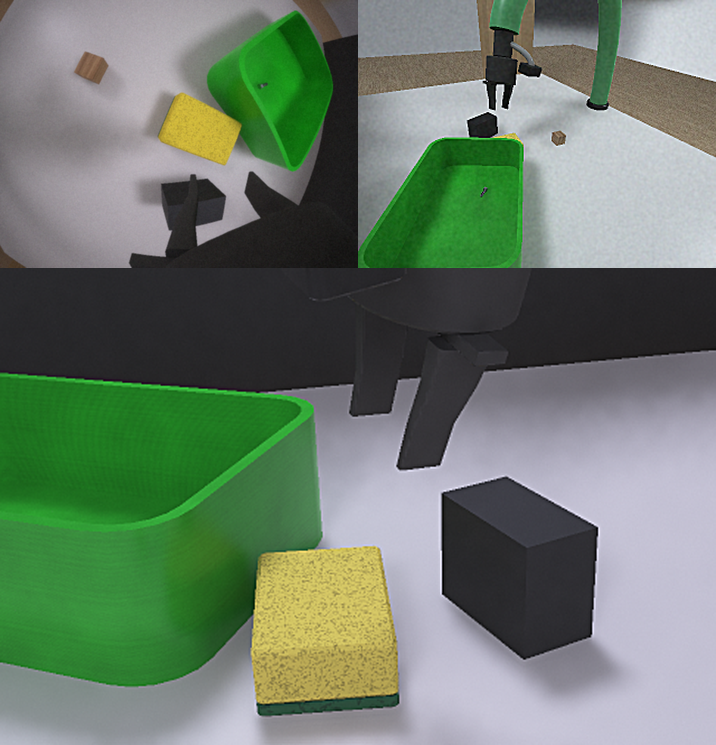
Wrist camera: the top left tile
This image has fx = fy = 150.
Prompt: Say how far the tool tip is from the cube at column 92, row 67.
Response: 18.6 cm

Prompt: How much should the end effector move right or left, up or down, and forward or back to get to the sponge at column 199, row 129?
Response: Left by 1.0 cm, up by 2.5 cm, forward by 8.4 cm

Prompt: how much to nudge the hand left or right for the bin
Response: Right by 18.8 cm

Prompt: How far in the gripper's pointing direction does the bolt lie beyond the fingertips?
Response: 14.7 cm

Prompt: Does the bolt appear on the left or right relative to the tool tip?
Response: Right

